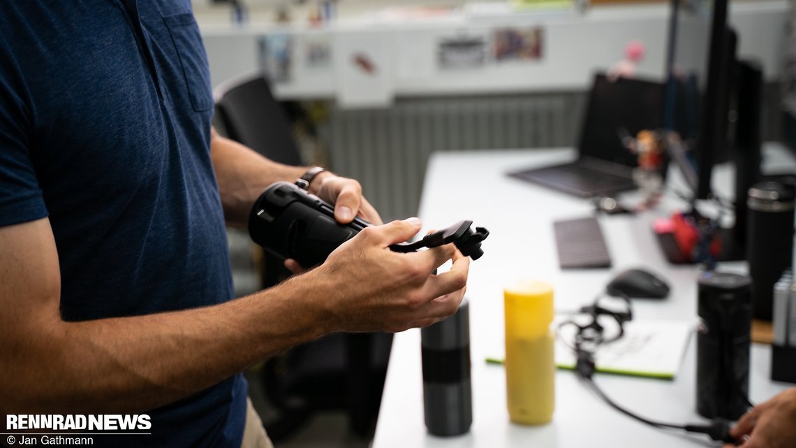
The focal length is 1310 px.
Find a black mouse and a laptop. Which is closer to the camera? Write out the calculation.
Black mouse: pixel (639, 284), depth ≈ 200.5 cm
Laptop: pixel (605, 139), depth ≈ 287.4 cm
Comparison: 200.5 < 287.4
Answer: black mouse
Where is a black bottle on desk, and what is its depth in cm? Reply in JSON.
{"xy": [723, 345], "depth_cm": 161.3}
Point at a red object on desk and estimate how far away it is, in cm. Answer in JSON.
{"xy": [690, 236], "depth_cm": 213.9}
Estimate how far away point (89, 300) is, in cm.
148.8
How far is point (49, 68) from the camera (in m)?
1.402
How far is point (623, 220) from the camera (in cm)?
246.4
